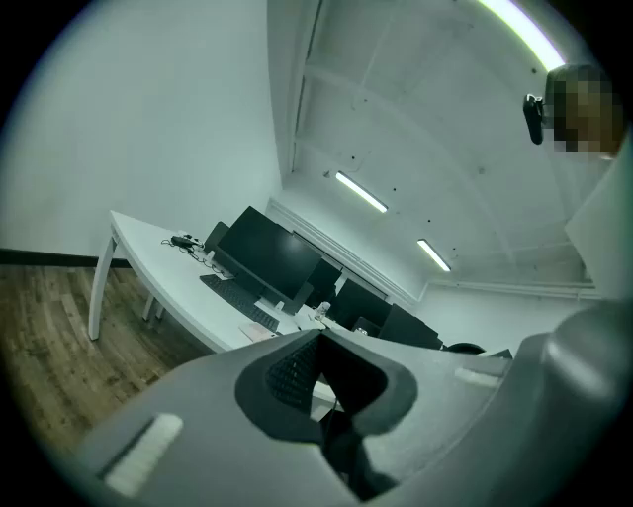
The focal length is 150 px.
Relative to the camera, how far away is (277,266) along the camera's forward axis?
0.78 meters

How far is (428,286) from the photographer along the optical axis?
141.14 inches

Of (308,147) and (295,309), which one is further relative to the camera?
(308,147)

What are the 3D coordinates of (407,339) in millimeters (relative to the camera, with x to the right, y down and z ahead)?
(576, 539, 795)

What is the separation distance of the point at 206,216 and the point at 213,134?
3.379 ft

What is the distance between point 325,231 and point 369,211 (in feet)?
3.85

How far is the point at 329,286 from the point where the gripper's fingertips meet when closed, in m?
1.06

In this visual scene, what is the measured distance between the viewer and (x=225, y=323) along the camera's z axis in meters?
0.42

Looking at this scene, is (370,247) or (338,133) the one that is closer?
(338,133)

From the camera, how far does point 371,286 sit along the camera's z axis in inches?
142.25

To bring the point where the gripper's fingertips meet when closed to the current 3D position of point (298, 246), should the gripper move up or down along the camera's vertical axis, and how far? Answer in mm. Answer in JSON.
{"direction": "up", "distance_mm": 102}

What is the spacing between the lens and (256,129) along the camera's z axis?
1.62m

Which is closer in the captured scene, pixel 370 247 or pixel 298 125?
pixel 298 125

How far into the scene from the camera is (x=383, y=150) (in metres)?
2.12

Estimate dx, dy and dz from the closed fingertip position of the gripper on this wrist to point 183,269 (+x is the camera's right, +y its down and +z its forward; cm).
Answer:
(-56.4, 0.9, 38.7)

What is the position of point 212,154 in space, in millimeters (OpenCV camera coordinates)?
(-1159, -1100, 1263)

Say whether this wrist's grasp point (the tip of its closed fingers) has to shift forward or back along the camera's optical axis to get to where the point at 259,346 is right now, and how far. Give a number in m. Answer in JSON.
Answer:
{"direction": "back", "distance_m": 0.036}

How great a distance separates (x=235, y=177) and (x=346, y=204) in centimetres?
262.8

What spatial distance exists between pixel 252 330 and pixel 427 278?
4.62 m

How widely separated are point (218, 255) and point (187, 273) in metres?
0.40

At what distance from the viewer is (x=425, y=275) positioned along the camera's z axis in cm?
363.7

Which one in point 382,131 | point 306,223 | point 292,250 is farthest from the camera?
point 306,223

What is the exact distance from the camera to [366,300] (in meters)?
1.15

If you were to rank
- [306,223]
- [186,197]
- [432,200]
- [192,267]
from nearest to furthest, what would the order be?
[192,267]
[186,197]
[432,200]
[306,223]

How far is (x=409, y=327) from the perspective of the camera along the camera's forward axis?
813mm

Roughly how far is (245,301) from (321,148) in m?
3.20

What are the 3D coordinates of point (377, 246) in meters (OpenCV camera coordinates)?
(1.502, -0.219, 3.604)
